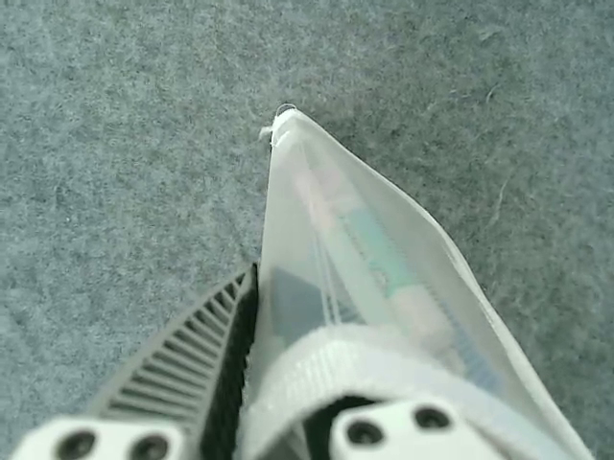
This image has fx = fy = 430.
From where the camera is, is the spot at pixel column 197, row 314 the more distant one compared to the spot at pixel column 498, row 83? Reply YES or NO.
NO
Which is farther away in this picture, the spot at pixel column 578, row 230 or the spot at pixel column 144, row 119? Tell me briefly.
Probably the spot at pixel column 578, row 230.
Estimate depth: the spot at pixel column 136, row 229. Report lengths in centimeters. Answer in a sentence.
Its depth is about 25.5 centimeters.
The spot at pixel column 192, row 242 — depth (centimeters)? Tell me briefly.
About 26.1 centimeters from the camera.
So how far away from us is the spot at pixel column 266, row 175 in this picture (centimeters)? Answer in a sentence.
Its depth is about 26.3 centimeters.
